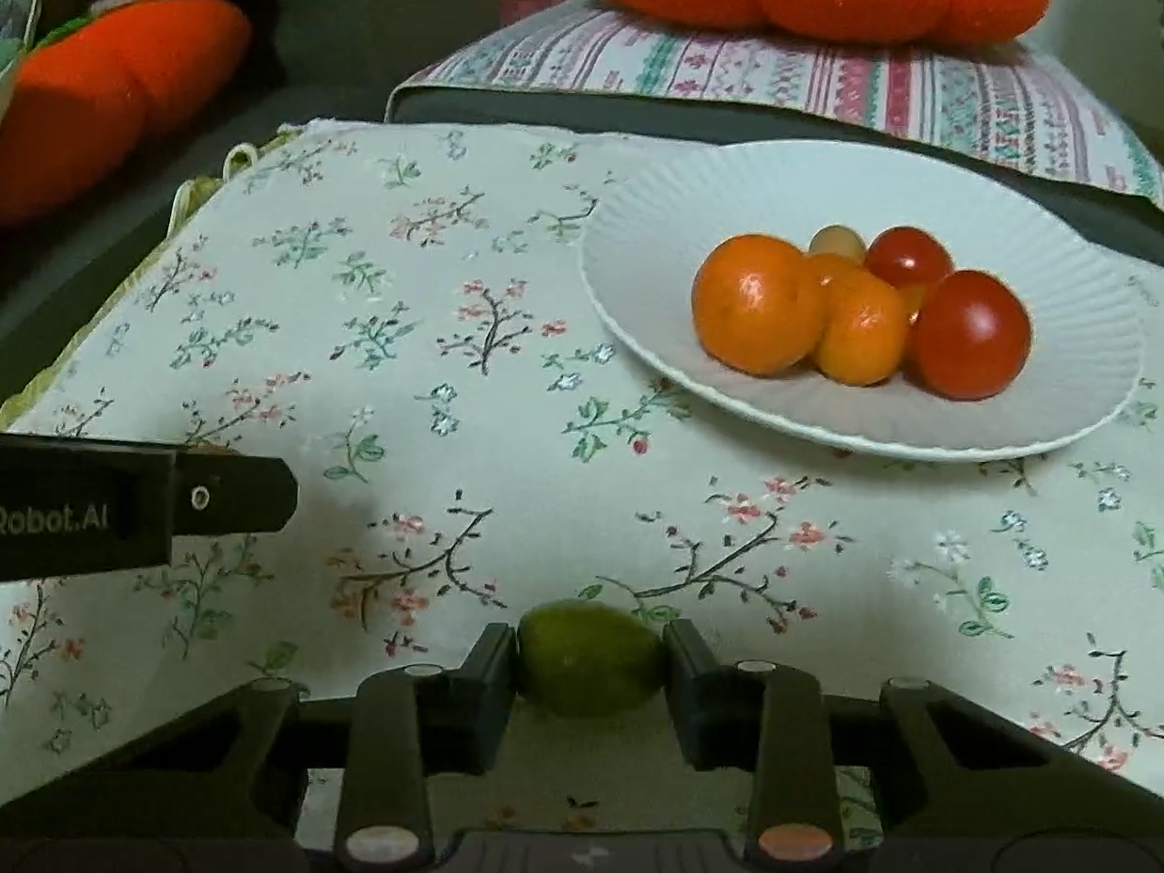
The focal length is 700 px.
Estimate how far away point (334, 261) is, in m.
0.33
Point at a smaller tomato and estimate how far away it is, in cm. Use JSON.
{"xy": [904, 255], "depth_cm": 23.7}
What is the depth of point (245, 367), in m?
0.28
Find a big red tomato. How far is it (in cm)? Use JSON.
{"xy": [971, 331], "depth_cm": 18.8}
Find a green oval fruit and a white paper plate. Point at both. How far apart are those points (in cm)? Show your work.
Green oval fruit: pixel (590, 658), depth ≈ 12.7 cm
White paper plate: pixel (652, 230), depth ≈ 26.7 cm
Difference in the image plane ≈ 13.4 cm
Depth difference = 26.7 - 12.7 = 14.0 cm
Total distance = √(difference in the image plane² + depth difference²) = √(13.4² + 14.0²) = 19.4 cm
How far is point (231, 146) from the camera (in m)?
0.40
